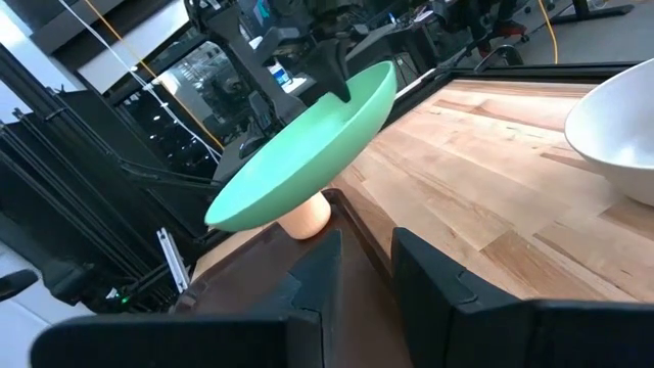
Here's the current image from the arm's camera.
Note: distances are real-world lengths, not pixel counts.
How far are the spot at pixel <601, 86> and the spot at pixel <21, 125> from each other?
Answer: 94.0 in
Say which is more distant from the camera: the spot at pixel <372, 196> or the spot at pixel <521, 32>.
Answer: the spot at pixel <521, 32>
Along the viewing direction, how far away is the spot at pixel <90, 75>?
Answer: 117.6 in
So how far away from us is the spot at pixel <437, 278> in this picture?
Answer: 2.7 in
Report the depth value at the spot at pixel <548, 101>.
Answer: 18.3 in
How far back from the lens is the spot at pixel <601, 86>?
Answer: 12.2 in
